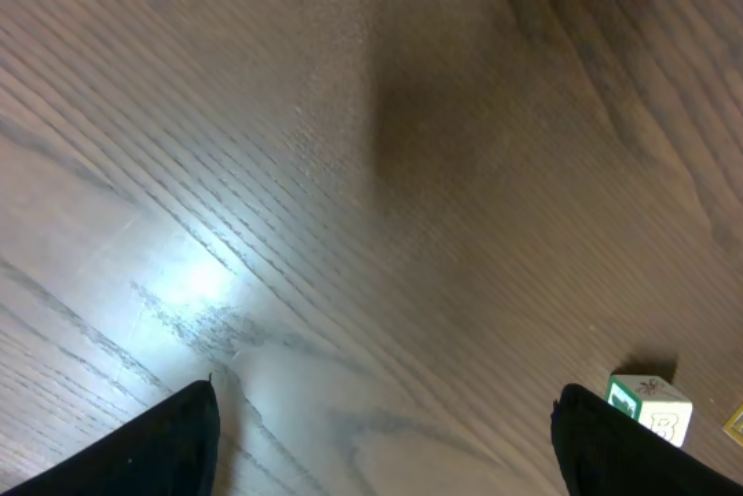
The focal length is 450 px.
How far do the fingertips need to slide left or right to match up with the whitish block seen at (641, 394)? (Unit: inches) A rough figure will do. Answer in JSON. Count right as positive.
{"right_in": 6}
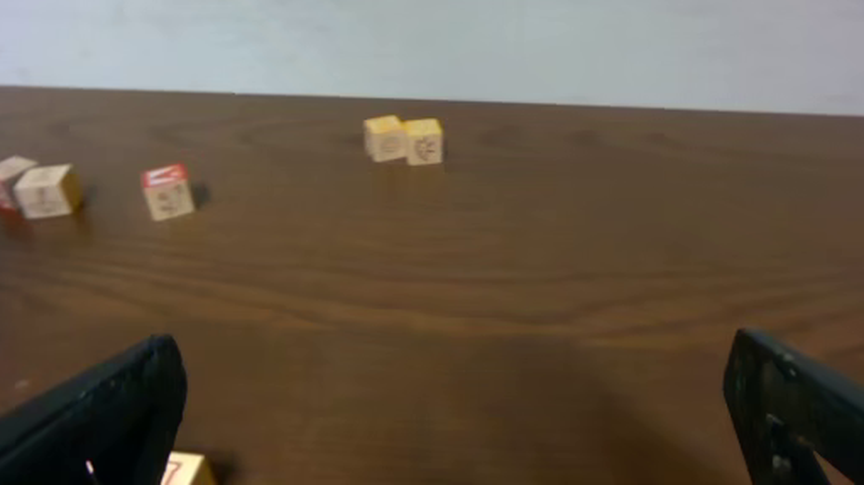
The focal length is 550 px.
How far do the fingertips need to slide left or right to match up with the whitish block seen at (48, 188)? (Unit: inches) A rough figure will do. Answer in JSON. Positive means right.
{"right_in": -11}
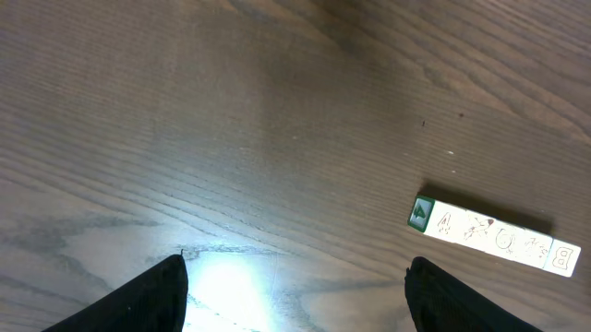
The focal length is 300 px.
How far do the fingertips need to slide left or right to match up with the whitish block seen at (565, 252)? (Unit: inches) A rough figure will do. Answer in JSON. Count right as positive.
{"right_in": 9}
